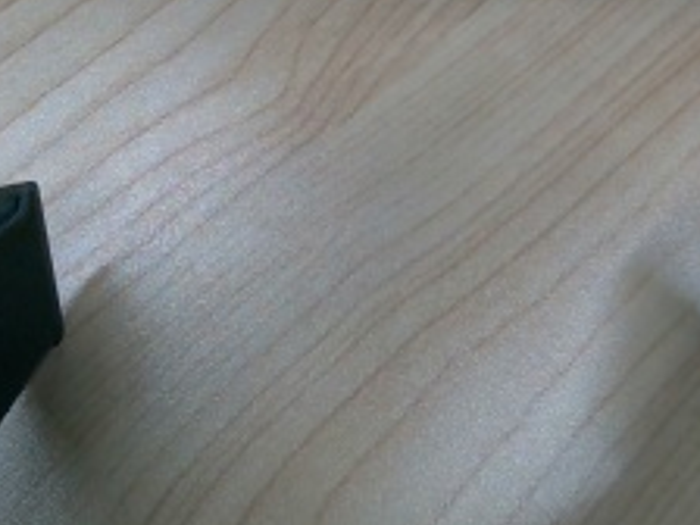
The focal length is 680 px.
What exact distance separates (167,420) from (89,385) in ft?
0.039

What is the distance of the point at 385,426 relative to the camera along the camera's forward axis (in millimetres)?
93

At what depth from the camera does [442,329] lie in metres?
0.097

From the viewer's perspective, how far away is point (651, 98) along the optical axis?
0.111 m

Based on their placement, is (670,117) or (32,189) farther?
(670,117)

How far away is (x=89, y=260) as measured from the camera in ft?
0.326

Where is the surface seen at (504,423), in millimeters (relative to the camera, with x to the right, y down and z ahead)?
(21, 22, 93)

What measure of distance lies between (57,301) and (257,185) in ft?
0.109

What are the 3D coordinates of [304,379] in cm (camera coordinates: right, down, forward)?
(-0.6, 1.6, 9.4)

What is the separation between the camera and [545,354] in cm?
9.7

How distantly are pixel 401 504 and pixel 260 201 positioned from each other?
47mm

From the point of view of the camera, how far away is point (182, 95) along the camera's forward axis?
0.359 feet

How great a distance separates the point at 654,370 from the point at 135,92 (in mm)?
90

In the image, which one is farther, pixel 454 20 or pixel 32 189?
pixel 454 20

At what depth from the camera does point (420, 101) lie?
0.361ft

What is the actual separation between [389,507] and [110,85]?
0.256 ft

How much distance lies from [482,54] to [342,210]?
38 millimetres

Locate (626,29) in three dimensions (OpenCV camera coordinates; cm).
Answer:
(4.8, -4.0, 11.6)

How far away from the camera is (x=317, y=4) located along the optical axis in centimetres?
11.6

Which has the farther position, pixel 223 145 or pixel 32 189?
pixel 223 145

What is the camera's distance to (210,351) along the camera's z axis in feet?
0.313
